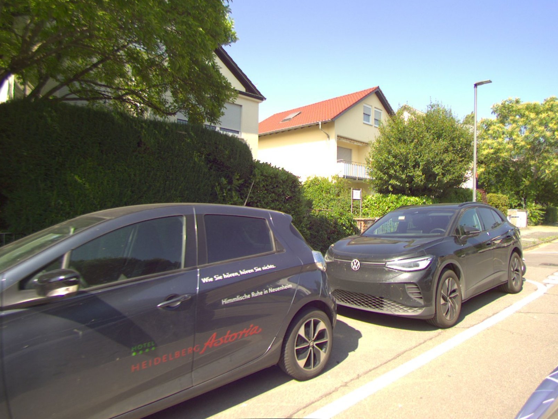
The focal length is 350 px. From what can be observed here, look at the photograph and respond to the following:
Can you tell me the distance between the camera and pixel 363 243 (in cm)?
511

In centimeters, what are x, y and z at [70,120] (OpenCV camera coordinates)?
(-363, -150, 602)

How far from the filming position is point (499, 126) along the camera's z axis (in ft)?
89.3

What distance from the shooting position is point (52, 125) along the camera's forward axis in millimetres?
5861

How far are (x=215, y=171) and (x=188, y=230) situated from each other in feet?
17.7

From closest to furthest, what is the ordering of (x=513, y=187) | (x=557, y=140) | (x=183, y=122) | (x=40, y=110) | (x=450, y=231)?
1. (x=450, y=231)
2. (x=40, y=110)
3. (x=183, y=122)
4. (x=557, y=140)
5. (x=513, y=187)

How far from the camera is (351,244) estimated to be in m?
5.04

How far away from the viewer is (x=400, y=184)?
621 inches

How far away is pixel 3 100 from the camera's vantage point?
567 cm

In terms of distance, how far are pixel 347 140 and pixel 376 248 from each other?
64.6 ft

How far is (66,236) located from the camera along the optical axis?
210 centimetres

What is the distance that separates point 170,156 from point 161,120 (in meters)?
0.88

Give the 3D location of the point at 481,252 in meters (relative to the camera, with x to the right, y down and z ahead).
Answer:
(3.00, 0.61, 5.14)

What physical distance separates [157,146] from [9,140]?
2.35 metres

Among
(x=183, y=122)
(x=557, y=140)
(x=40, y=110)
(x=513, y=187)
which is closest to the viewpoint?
(x=40, y=110)

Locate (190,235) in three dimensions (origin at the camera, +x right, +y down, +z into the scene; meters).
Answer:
(-0.66, 0.19, 2.58)

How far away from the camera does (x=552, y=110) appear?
25549 millimetres

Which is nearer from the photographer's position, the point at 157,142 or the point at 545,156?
the point at 157,142

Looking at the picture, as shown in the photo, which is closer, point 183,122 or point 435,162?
point 183,122

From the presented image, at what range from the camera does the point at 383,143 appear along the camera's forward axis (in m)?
15.6

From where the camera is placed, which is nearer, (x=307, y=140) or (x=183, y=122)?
(x=183, y=122)

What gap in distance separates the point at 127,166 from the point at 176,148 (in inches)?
42.2

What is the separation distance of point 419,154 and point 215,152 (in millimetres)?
10636
